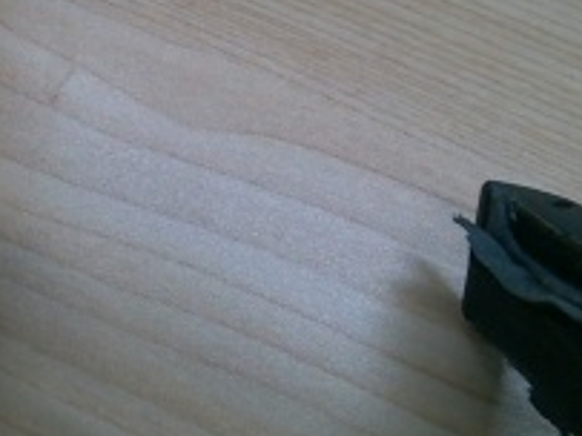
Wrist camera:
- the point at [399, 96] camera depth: 12.7 cm.
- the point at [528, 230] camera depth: 8.4 cm.
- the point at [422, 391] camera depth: 10.4 cm.
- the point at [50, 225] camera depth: 10.3 cm.
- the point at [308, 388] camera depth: 10.1 cm.
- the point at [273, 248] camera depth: 10.9 cm.
